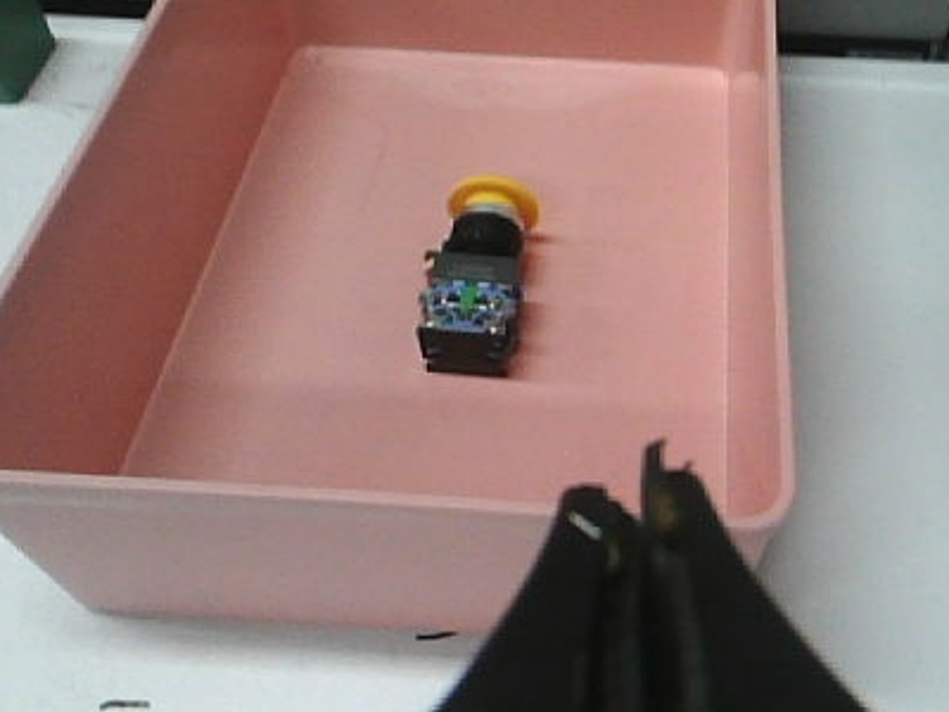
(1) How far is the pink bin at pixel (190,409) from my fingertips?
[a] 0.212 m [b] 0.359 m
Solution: [b] 0.359 m
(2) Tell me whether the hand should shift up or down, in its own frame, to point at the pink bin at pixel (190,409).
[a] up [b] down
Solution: [b] down
